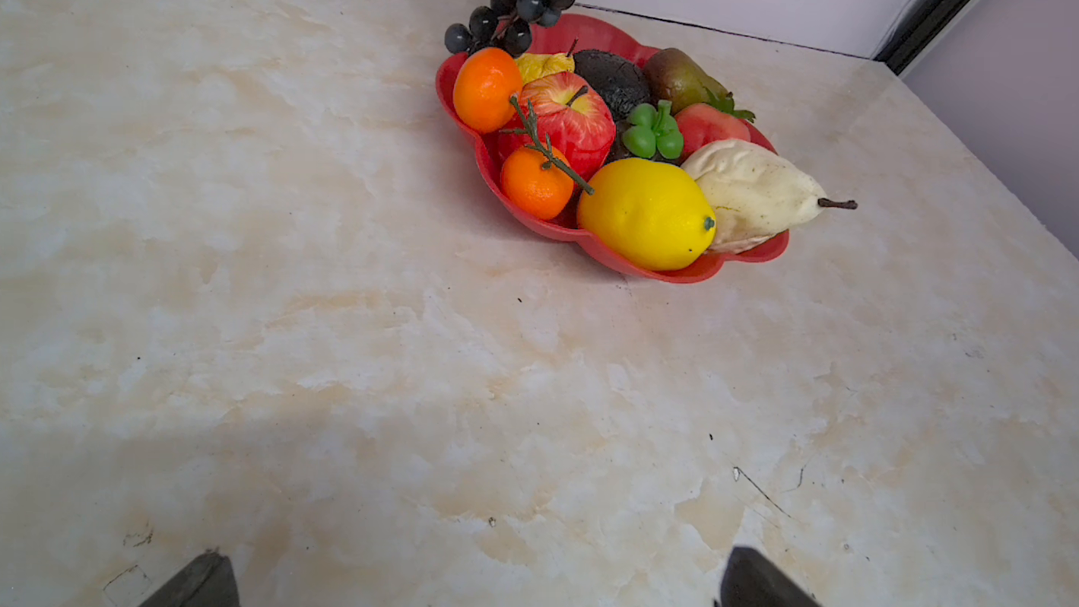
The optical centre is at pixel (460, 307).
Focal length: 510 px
Where is the yellow lemon located with respect to the camera? Answer as x, y, z in inches, with axes x forward, y left, z up.
Answer: (10.8, -3.8, 1.6)
Express the location of the red apple relative to the camera as a 3D vector in inches, with the axes being x forward, y left, z up.
Answer: (12.0, -2.3, 3.8)
Estimate the camera-relative 3D coordinates of the brown fig. Units: inches. Axes: x forward, y left, z up.
Answer: (14.9, -6.1, 5.9)
